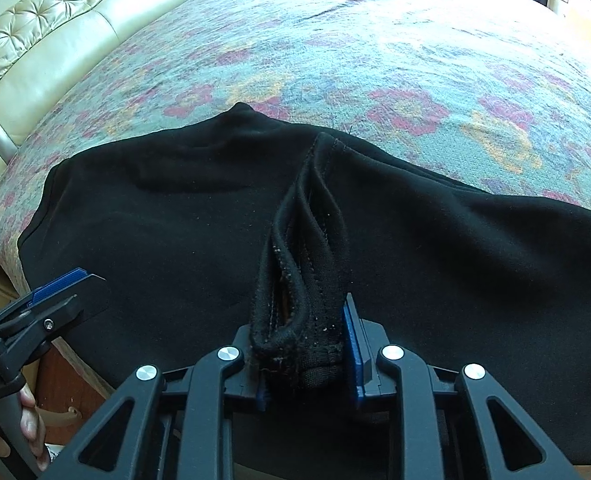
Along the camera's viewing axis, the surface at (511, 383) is 0.08 m out.
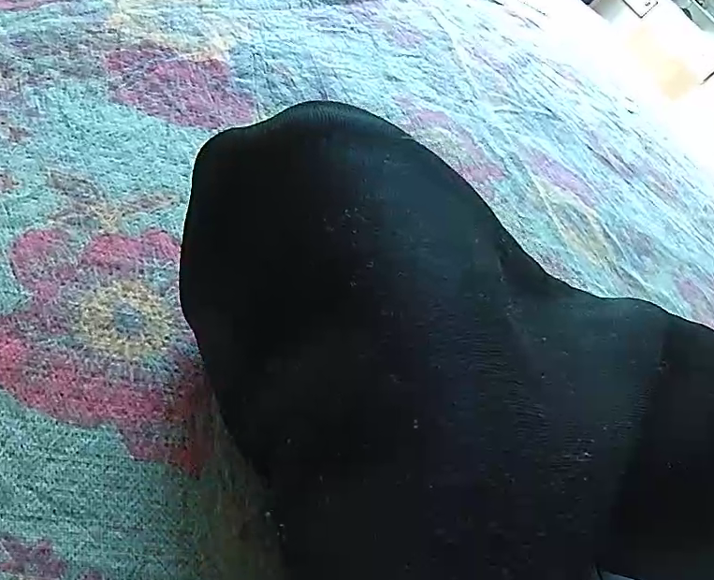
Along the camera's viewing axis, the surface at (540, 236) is 0.30 m out.
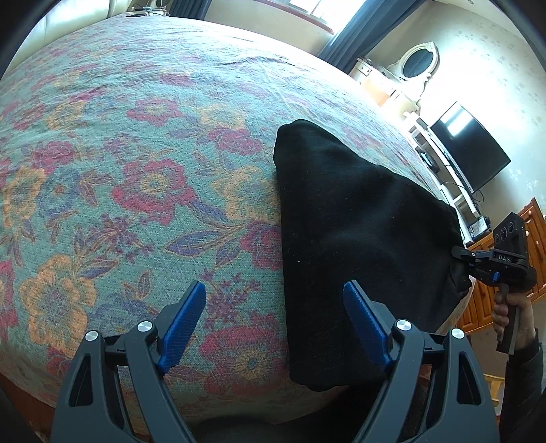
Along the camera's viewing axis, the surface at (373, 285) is 0.13 m out.
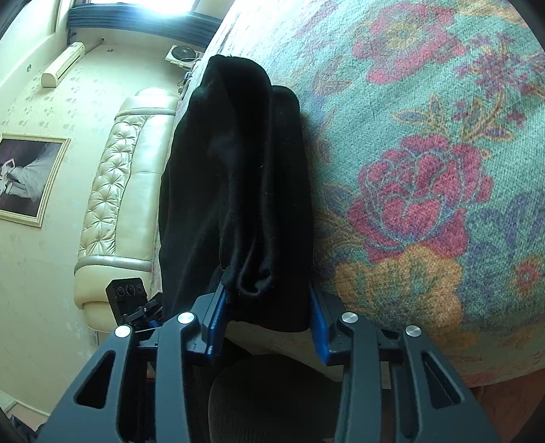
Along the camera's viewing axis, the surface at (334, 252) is 0.12 m out.
